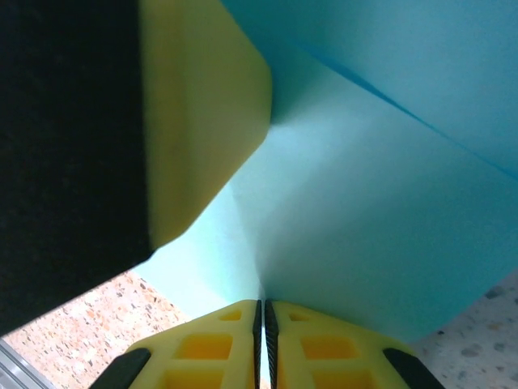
**Question:** Could you tell me how far to the left or right the paper located at (380, 203) is from the fingers? In inches, please. No need to be exact.
**Answer:** right 1

**Question:** In this camera frame, is the paper located at (380, 203) above or below where the gripper is pointing, i.e. should it move up or down?
**Answer:** up

